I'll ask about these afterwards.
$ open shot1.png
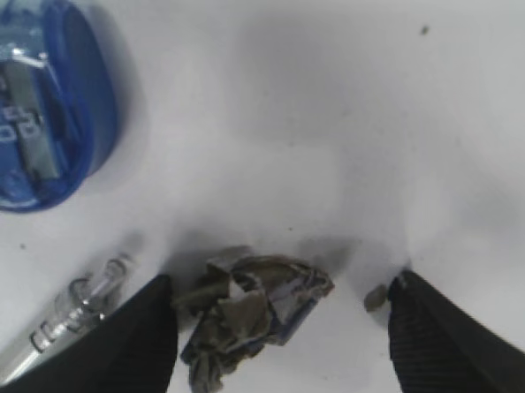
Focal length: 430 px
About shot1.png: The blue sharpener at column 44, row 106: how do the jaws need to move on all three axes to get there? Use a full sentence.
Reaching the blue sharpener at column 44, row 106 means the fingers travel 0.043 meters to the left, 0.055 meters up and 0.020 meters back.

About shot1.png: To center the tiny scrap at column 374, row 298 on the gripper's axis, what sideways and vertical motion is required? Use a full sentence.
The in-plane displacement between the gripper axis and the tiny scrap at column 374, row 298 amounts to 0.026 meters to the right and 0.003 meters down.

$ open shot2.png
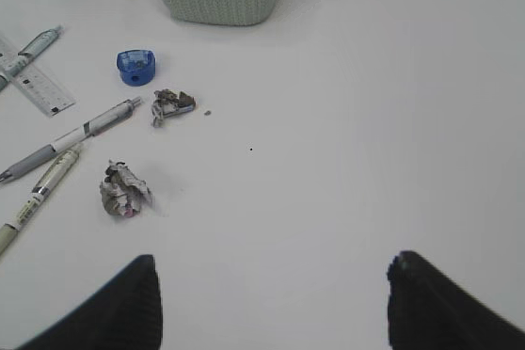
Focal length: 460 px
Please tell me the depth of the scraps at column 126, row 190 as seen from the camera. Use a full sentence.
By my estimate, the scraps at column 126, row 190 are 0.377 meters from the camera.

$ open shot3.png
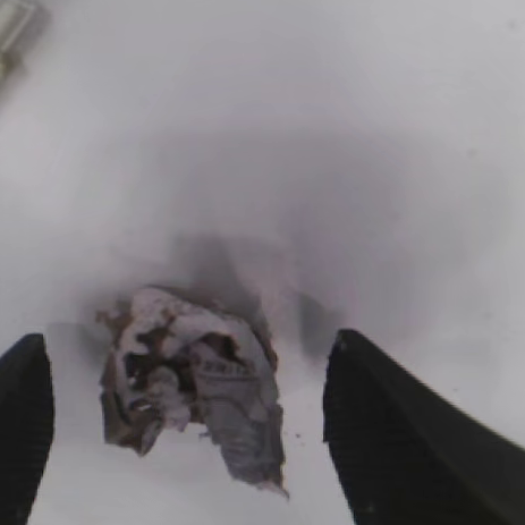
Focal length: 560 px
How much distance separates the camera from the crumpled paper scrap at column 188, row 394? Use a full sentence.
Seen from the camera, the crumpled paper scrap at column 188, row 394 lies at a depth of 0.110 meters.

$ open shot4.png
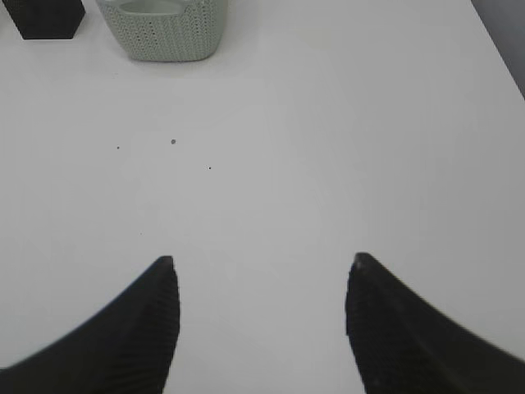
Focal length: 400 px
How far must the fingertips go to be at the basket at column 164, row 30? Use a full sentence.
From the fingertips, the distance to the basket at column 164, row 30 comes to 0.435 meters.

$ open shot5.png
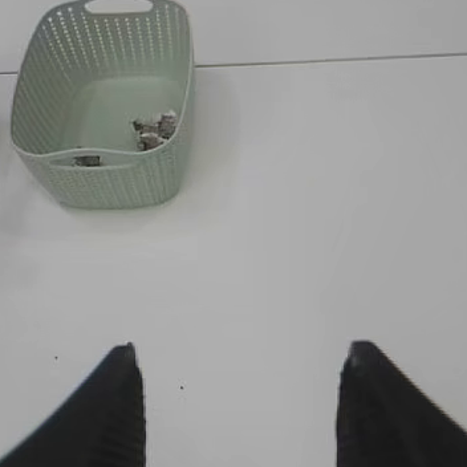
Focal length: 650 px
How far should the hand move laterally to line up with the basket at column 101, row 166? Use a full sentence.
The lateral move that lines the hand up with the basket at column 101, row 166 is 0.106 meters to the left.

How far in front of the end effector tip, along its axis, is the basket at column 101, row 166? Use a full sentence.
Along the gripper's pointing direction, the basket at column 101, row 166 lies ahead of the fingertips by 0.423 meters.

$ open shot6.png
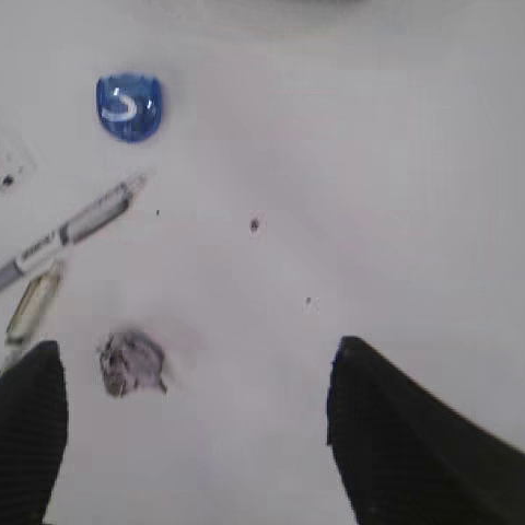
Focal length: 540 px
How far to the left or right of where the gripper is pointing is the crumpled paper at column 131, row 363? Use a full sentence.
To line the gripper up with the crumpled paper at column 131, row 363, it needs to move 0.034 meters to the left.

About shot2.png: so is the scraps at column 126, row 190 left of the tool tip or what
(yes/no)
yes

